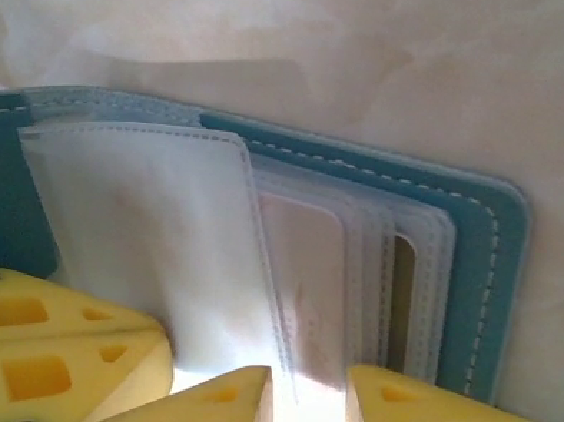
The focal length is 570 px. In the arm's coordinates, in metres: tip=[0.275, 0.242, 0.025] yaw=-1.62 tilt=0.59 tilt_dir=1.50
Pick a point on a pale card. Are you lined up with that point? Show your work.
Pale card: pixel (309, 259)
Where the gripper would land: (319, 381)
Error right in the picture: about -0.002 m
Error up in the picture: about 0.024 m
Picture right, in the arm's axes = (cos(yaw), sin(yaw)) = (cos(-1.62), sin(-1.62)) = (-0.049, -0.999)
Picture up, in the arm's axes = (-sin(yaw), cos(yaw)) = (0.999, -0.049)
Move = error right * picture right + error up * picture up = -0.002 * (-0.049, -0.999) + 0.024 * (0.999, -0.049) = (0.024, 0.001) m
Goal = tip + move = (0.275, 0.242) + (0.024, 0.001) = (0.299, 0.243) m
Length of the move = sqrt(0.024^2 + 0.001^2) = 0.024 m
Lined up (within 0.02 m)? 0.024 >= 0.02, so no
